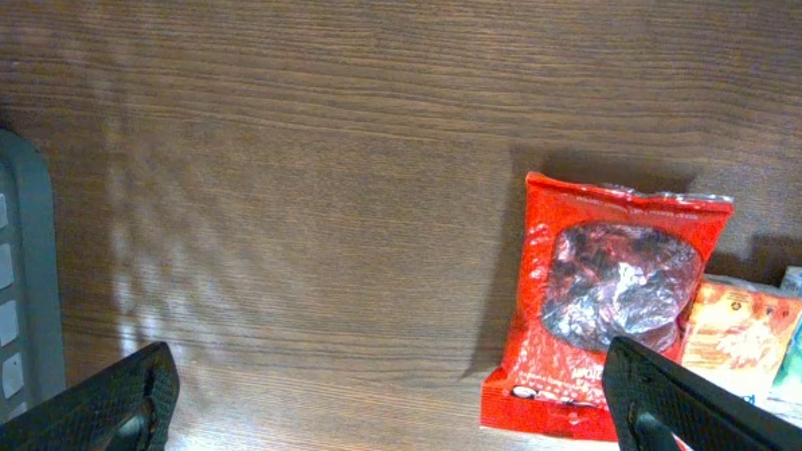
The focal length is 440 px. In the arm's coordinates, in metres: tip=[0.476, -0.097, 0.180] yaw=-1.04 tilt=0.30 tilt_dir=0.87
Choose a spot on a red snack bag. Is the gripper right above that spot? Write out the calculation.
Red snack bag: pixel (621, 243)
Going straight down, the gripper lands at: (423, 212)
Gap right in the picture ≈ 0.112 m
Gap up in the picture ≈ -0.009 m
Picture right, in the arm's axes = (cos(yaw), sin(yaw)) = (cos(-1.04), sin(-1.04)) = (0.506, -0.862)
Picture up, in the arm's axes = (-sin(yaw), cos(yaw)) = (0.862, 0.506)
Move = gap right · picture right + gap up · picture up = 0.112 · (0.506, -0.862) + (-0.009) · (0.862, 0.506) = (0.049, -0.101) m
Target = tip + move = (0.476, -0.097) + (0.049, -0.101) = (0.525, -0.198) m
Length of the move = √(0.049² + (-0.101)²) = 0.112 m
Lined up (within 0.02 m)? 0.112 ≥ 0.02, so no
